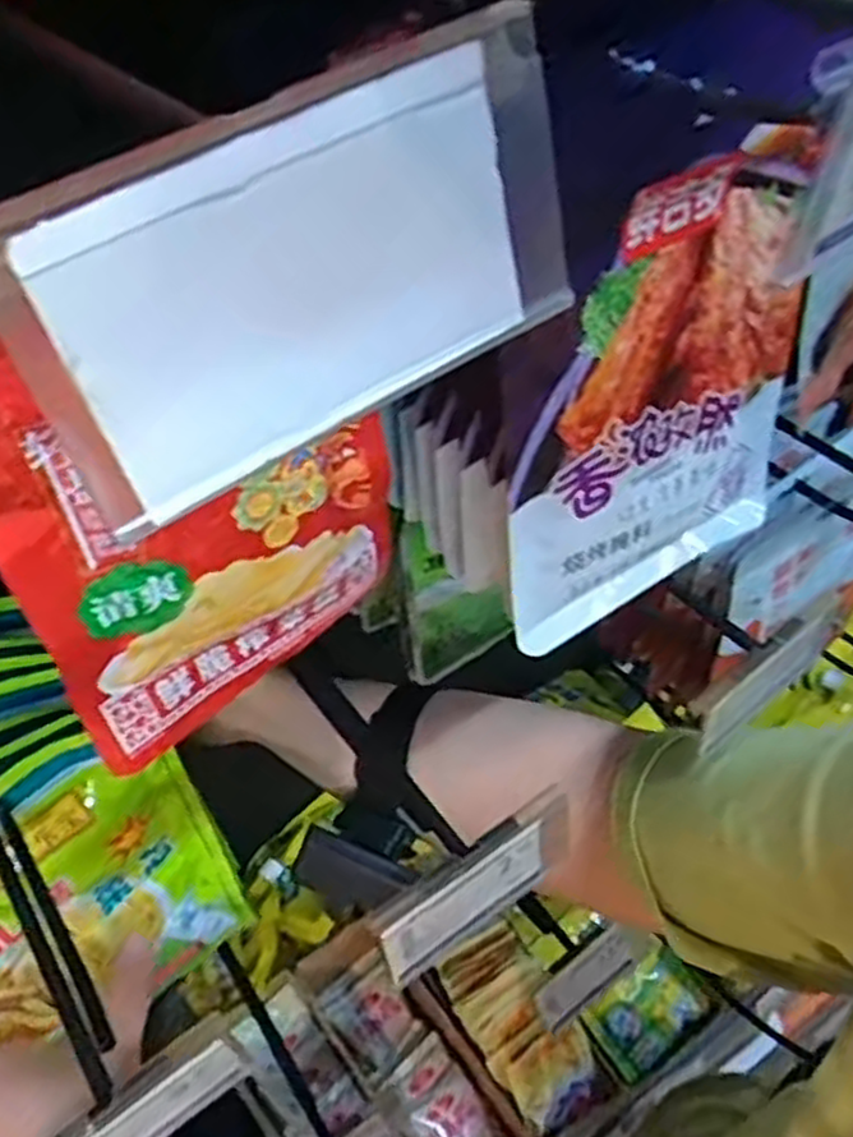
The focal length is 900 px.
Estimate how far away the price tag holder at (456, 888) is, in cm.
30.9
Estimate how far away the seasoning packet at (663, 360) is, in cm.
29.1
